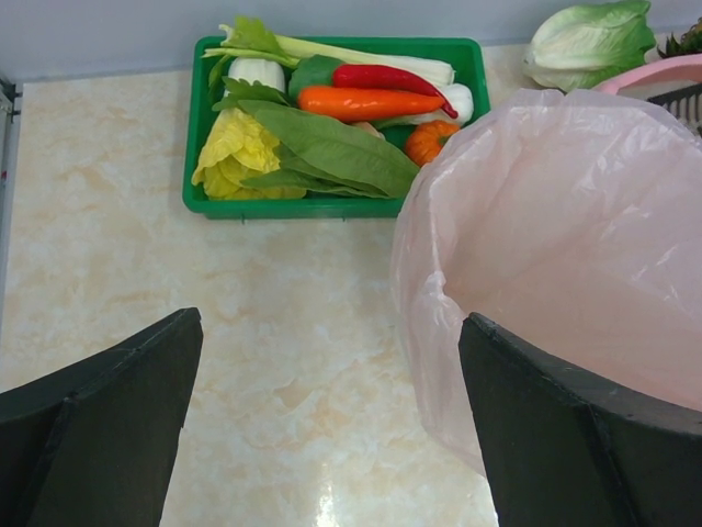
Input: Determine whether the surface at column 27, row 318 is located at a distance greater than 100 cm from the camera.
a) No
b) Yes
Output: a
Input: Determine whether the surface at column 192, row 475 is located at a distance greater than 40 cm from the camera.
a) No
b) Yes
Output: b
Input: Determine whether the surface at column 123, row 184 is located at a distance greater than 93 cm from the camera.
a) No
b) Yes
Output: a
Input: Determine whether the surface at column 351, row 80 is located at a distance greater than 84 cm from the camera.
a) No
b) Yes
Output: a
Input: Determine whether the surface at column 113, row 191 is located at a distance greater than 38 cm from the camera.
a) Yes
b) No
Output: a
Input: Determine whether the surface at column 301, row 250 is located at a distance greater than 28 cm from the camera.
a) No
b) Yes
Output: b
